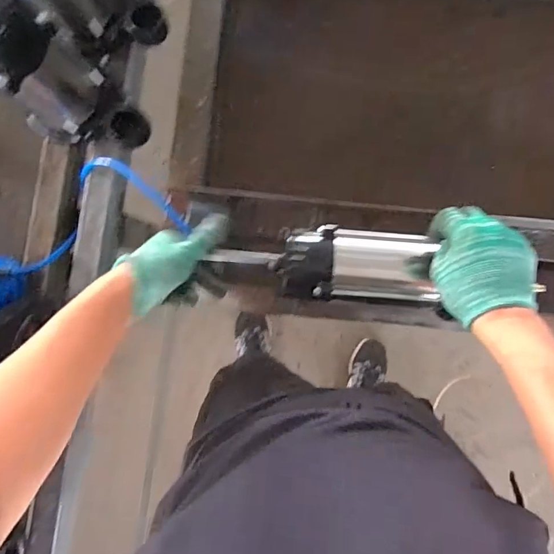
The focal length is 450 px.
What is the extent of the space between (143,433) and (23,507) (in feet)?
2.977

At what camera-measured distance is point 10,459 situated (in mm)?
390

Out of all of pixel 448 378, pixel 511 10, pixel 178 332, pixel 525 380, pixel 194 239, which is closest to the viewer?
pixel 525 380

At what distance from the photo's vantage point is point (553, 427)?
36.9 cm

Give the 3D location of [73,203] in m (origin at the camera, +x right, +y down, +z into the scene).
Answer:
(-0.289, -0.108, 0.655)

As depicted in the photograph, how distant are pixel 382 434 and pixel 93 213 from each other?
474 mm

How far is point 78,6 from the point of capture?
554 millimetres

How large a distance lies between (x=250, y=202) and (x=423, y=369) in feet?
3.531

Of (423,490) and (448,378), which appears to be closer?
(423,490)

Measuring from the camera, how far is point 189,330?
52.37 inches

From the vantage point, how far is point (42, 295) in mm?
635

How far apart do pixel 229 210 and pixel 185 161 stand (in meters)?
0.097

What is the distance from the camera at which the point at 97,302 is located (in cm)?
44.9

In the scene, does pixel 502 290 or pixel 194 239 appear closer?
pixel 502 290

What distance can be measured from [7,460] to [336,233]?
37.7cm

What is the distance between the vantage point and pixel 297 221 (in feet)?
2.105

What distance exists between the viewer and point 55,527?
2.065 feet

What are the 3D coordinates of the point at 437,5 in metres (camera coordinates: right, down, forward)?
(0.283, -0.480, 0.745)

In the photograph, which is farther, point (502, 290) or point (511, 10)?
point (511, 10)

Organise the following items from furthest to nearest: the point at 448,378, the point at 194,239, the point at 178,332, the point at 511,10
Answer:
the point at 448,378 → the point at 178,332 → the point at 511,10 → the point at 194,239

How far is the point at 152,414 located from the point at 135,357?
16.1 cm

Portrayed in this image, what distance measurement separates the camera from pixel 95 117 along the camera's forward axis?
62.0 cm

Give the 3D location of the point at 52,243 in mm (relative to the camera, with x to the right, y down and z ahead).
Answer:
(-311, -50, 644)
